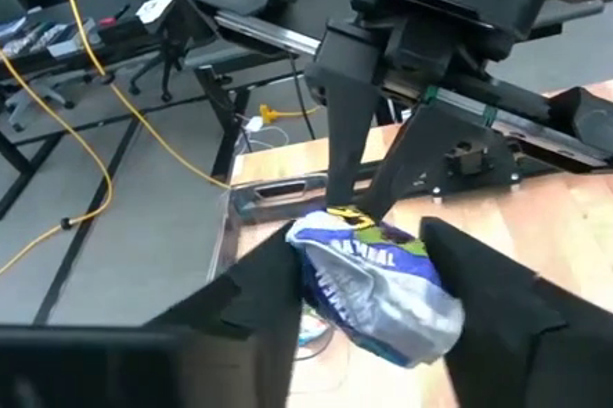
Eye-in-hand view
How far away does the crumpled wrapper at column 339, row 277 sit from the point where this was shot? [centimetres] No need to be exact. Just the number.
9
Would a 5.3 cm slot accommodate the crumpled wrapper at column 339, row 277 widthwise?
yes
